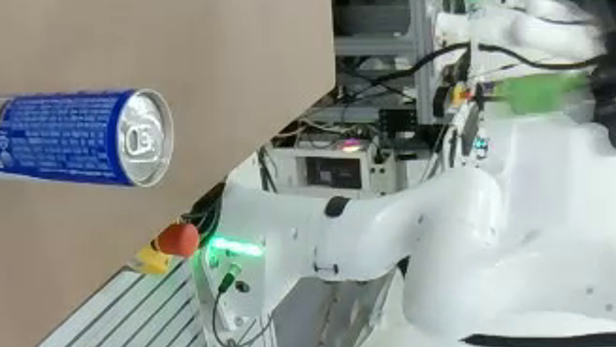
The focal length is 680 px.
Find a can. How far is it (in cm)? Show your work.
Position in the image: (72, 136)
Endpoints: (62, 93), (62, 180)
Size in the image = 180 - 93 = 87 px
Actual size ≈ 4.7 cm
Depth = focal length × actual size / size in the image = 680 × 4.7 / 87 = 36.7 cm
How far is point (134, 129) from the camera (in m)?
0.346
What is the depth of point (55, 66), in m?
0.463
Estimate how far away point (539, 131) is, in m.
2.434
